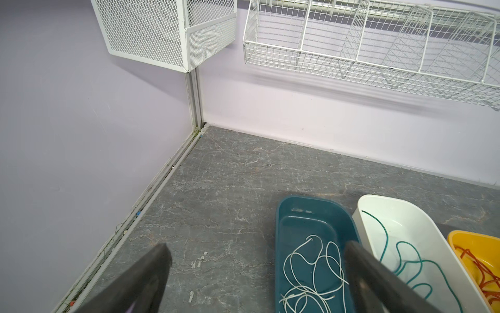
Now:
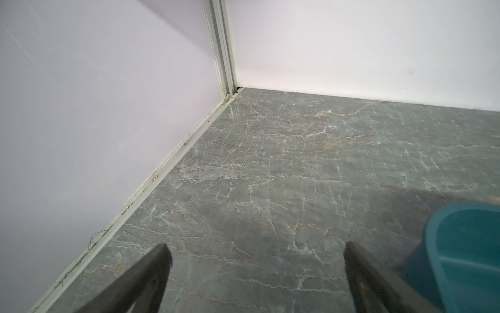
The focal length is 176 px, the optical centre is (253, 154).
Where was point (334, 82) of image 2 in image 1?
[265, 129]
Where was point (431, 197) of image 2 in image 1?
[296, 194]
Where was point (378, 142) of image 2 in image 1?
[281, 168]
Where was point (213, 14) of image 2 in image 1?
[191, 80]
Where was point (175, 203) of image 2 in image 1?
[175, 203]
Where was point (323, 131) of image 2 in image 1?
[256, 161]
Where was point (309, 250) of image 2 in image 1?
[244, 219]
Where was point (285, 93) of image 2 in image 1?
[236, 133]
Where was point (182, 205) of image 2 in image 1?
[179, 203]
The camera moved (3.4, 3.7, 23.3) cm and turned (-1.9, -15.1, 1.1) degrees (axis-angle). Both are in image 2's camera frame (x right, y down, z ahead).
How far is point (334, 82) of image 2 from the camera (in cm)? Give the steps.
In image 1: (265, 129)
Lens distortion: small, but non-square pixels can throw off triangulation
Estimated depth ~ 39.8 cm
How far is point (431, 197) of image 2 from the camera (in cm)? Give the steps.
In image 1: (296, 194)
Lens distortion: small
Corrected for the turn = (296, 194) rotated by (1.9, 15.1, -1.1) degrees = (350, 190)
Disparity in x = 350 - 431 = -81 px
Pixels from centre = 350 - 253 = 97 px
Depth = (focal length * move right - pixels from centre * move ahead) / disparity = (176 * 3.4 - 97 * 23.3) / (-81) = (598.4 - 2260.1) / (-81) = -1661.7 / (-81) = 20.5 cm
